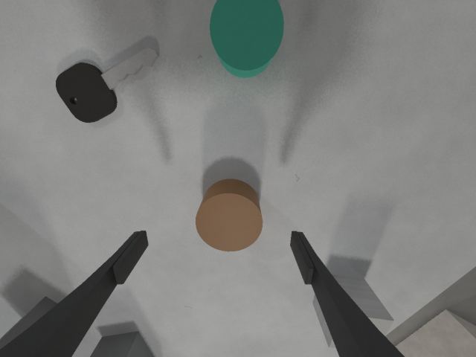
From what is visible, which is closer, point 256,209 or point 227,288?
point 256,209

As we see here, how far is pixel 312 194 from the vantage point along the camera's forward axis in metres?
0.13

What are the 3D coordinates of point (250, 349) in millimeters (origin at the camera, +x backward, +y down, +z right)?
(-179, 155, 11)

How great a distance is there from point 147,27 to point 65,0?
1.56 inches

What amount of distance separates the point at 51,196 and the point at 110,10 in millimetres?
117

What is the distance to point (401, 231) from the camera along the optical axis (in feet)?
0.44

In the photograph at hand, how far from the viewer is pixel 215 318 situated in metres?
0.17

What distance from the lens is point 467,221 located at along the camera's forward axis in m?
0.13

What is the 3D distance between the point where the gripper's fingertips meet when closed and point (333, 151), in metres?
0.08

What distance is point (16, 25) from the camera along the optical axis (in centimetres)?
9.8

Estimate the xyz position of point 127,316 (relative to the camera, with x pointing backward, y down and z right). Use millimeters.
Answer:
(-167, 117, -93)

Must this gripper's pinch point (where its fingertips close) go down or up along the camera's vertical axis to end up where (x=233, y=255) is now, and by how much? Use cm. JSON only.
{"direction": "down", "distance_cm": 3.0}

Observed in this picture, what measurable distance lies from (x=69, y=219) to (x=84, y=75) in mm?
96

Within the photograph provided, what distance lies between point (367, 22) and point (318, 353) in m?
0.25

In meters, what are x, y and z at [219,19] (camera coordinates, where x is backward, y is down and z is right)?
(-0.078, -0.063, -0.007)

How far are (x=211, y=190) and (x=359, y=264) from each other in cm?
12.2

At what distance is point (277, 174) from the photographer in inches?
4.81

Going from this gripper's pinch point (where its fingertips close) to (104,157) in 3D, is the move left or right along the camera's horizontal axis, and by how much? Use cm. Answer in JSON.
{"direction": "left", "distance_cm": 7.3}

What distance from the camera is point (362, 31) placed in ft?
0.32

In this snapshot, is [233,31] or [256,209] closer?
[233,31]

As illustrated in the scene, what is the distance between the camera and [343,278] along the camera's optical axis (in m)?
0.15

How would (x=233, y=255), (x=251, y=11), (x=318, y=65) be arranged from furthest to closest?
(x=233, y=255) > (x=318, y=65) > (x=251, y=11)

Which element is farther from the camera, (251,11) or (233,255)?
(233,255)

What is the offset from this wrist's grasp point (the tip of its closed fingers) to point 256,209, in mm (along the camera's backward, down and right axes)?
(-18, -10, 18)

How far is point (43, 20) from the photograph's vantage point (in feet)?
0.32

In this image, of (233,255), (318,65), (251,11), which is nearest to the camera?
(251,11)

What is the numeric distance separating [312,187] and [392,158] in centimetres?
4.9
